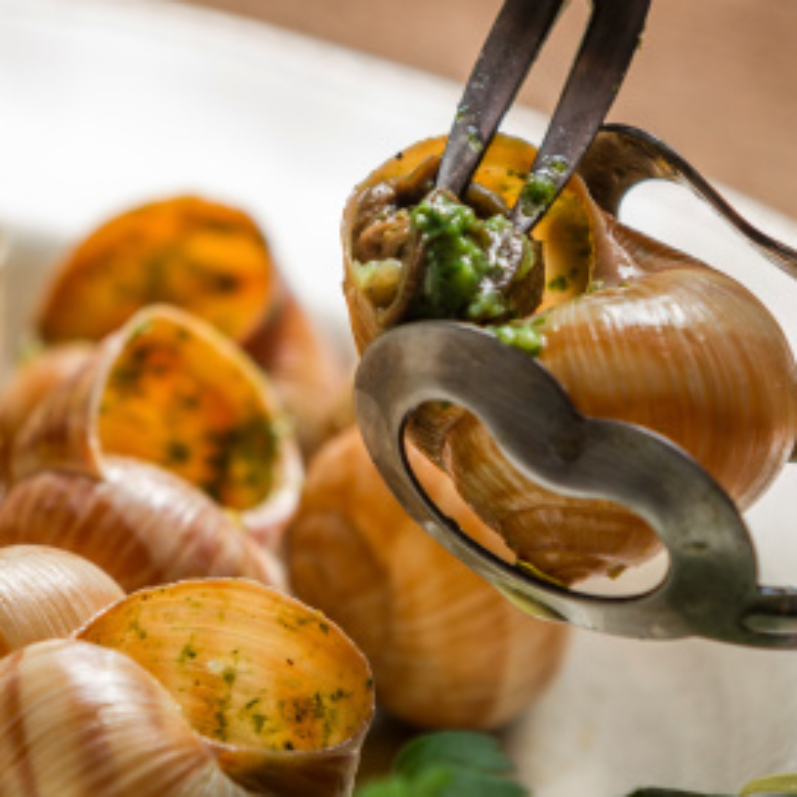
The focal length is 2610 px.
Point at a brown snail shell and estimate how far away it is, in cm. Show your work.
Position in the image: (602, 361)
Edges: (356, 191), (766, 484)
Size in the image = sqrt((766 - 356)^2 + (484 - 191)^2) = 504 px
Real size ≈ 4.0 cm
Depth = focal length * real size / size in the image = 2610 * 4.0 / 504 = 20.7 cm
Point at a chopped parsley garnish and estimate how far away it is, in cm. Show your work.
Position in the image: (467, 262)
Edges: (438, 194), (493, 320)
Size in the image = sqrt((493 - 438)^2 + (320 - 194)^2) = 137 px
Real size ≈ 1.1 cm
Depth = focal length * real size / size in the image = 2610 * 1.1 / 137 = 21.0 cm
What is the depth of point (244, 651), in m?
0.220
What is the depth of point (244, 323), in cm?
30.8
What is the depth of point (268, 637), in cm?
22.0
